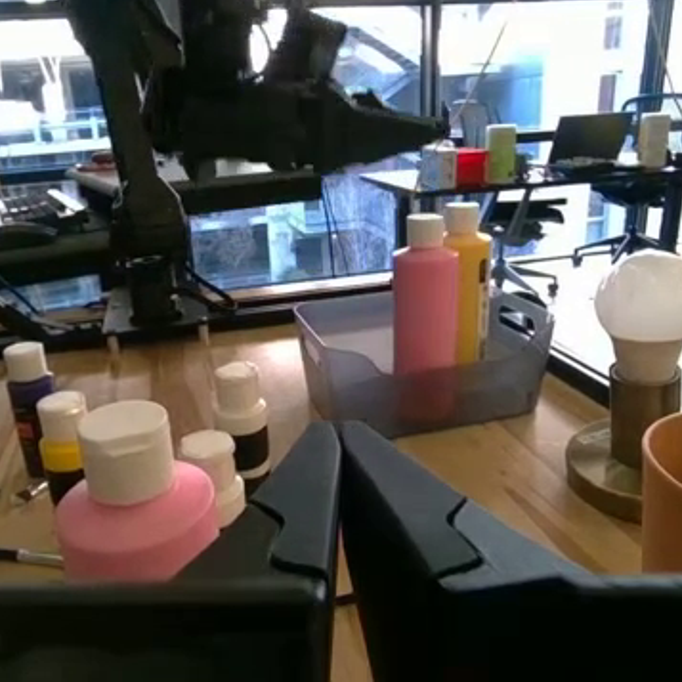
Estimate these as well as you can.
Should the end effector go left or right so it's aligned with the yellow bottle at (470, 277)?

Right

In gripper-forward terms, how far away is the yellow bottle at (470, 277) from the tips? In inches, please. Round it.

15in

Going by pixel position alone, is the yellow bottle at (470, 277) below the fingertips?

No

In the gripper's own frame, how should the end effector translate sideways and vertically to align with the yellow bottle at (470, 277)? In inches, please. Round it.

Right 5in; down 3in

